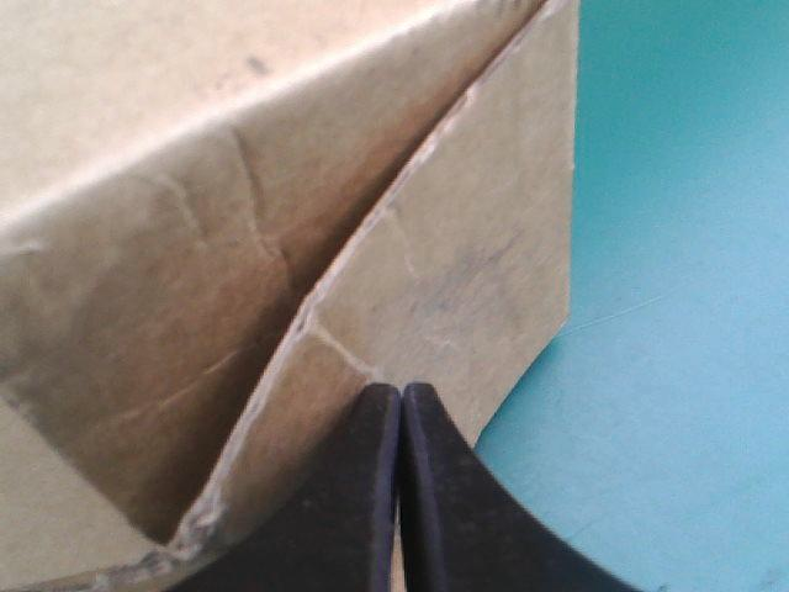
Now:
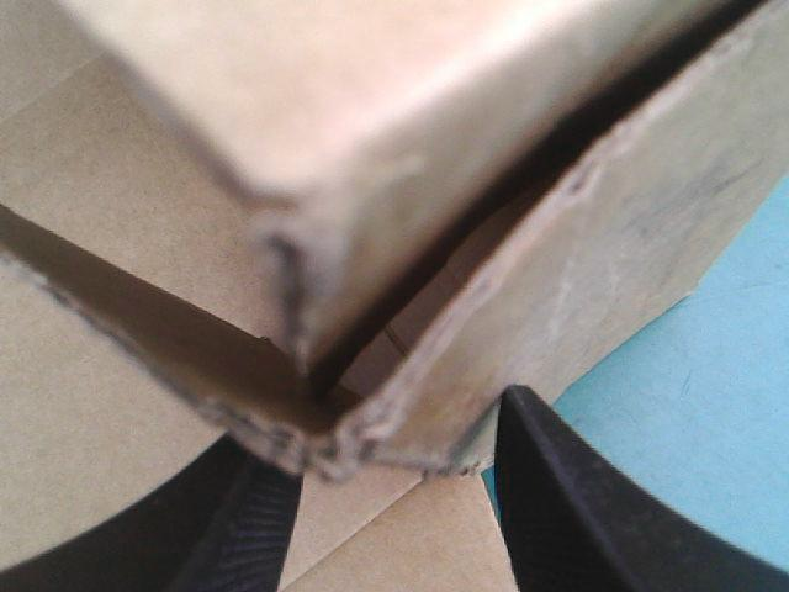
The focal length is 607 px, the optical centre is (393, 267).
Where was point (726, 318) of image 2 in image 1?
[592, 342]
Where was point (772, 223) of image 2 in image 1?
[616, 263]
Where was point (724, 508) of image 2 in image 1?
[611, 497]
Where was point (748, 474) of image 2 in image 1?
[627, 465]
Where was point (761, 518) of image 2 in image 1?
[642, 501]
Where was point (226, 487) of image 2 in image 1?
on the gripper
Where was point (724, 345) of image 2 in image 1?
[593, 364]
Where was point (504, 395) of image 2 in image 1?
on the gripper
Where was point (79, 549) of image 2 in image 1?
on the gripper
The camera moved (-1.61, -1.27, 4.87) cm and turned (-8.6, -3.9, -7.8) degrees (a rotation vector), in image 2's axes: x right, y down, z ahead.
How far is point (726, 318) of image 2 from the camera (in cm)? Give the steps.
Same point in image 1: (592, 342)
Lens distortion: small
Corrected for the turn = (592, 342) rotated by (8.6, 3.9, 7.8) degrees = (630, 281)
Disparity in x = 630 − 726 = -96 px
Pixels from centre = 630 − 393 = 237 px
Depth = (focal length × move right − pixels from centre × move ahead) / disparity = (607 × (-1.61) − 237 × 4.87) / (-96) = (-977.27 − 1154.19) / (-96) = -2131.46 / (-96) = 22.2 cm
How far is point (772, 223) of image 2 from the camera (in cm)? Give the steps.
Same point in image 1: (616, 263)
Lens distortion: small
Corrected for the turn = (616, 263) rotated by (8.6, 3.9, 7.8) degrees = (671, 205)
Disparity in x = 671 − 772 = -101 px
Pixels from centre = 671 − 393 = 278 px
Depth = (focal length × move right − pixels from centre × move ahead) / disparity = (607 × (-1.61) − 278 × 4.87) / (-101) = (-977.27 − 1353.86) / (-101) = -2331.13 / (-101) = 23.1 cm
